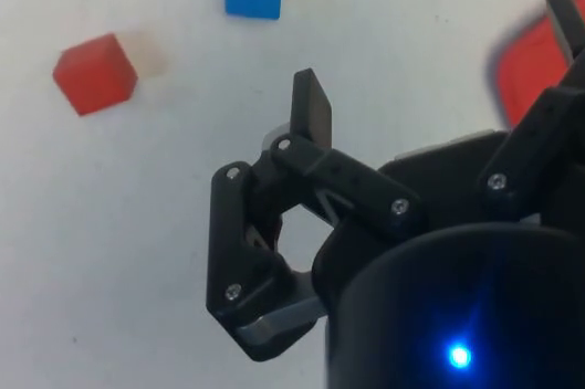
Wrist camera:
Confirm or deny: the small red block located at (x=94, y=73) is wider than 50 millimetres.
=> nope
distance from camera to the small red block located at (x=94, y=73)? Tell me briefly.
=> Estimated at 353 millimetres.
